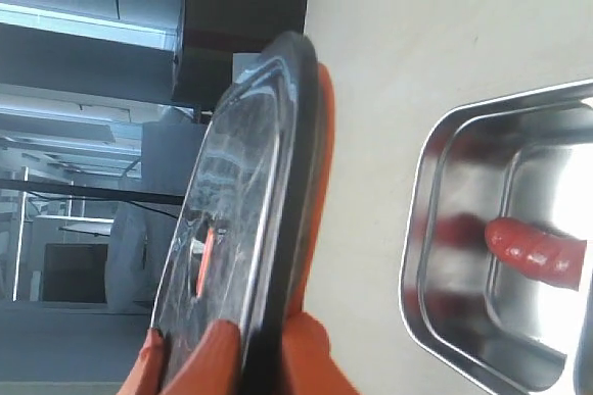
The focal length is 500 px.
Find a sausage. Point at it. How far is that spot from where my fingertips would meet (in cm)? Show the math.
Where the fingertips would meet: at (261, 357), depth ~ 12.0 cm
Sausage: at (546, 257), depth ~ 27.4 cm
Forward = object depth - fingertip depth = 27.4 - 12.0 = 15.4 cm
Right of the fingertips ~ 15.3 cm
Down from the fingertips ~ -1.3 cm
Distance = sqrt(forward**2 + right**2 + down**2) = sqrt(15.4**2 + 15.3**2 + (-1.3)**2) = 21.7 cm
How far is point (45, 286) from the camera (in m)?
2.415
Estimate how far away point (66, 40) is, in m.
2.262
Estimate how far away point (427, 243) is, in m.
0.345
